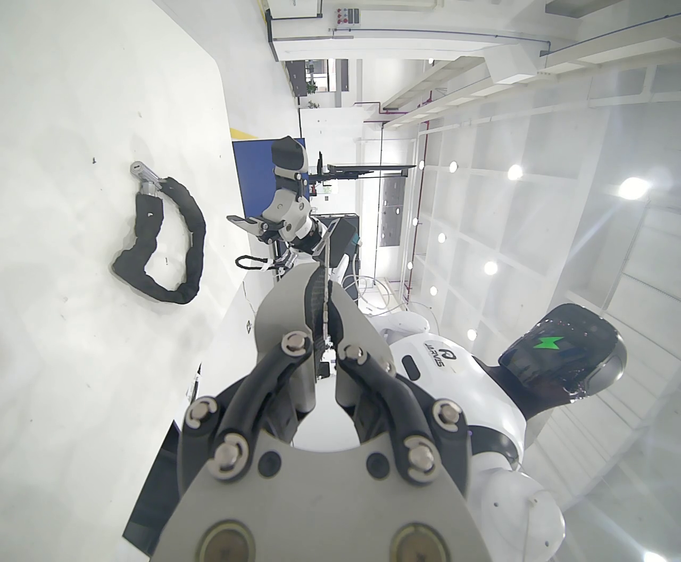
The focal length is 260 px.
The distance of the surface at (x=397, y=17) from the surface at (x=399, y=115) is about 2.93 m.
The camera is separated from the surface at (x=504, y=135) by 4.26 m.
Seen from the camera, the surface at (x=543, y=255) lies at a depth of 3.82 m.
The camera sees the surface at (x=397, y=17) at a depth of 3.86 m.
